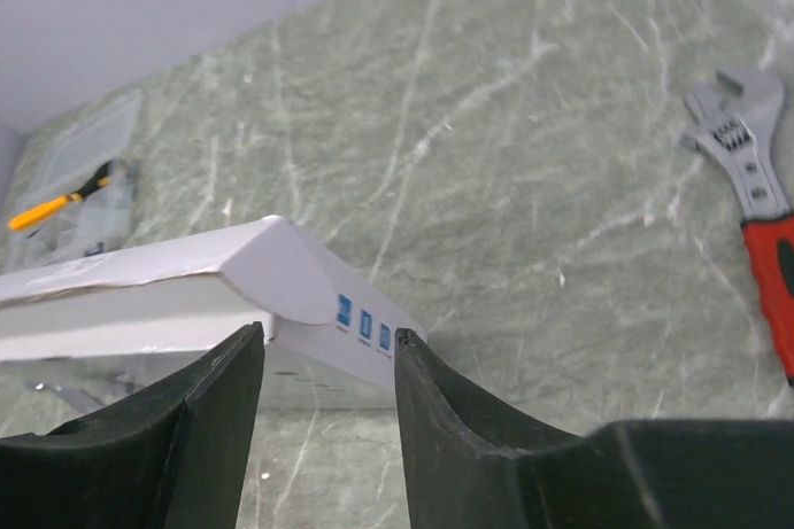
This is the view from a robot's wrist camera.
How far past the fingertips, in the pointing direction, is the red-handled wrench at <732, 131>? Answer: about 21.9 centimeters
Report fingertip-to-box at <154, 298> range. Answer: about 14.2 centimeters
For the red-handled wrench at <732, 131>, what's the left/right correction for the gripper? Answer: right 27.7 centimeters
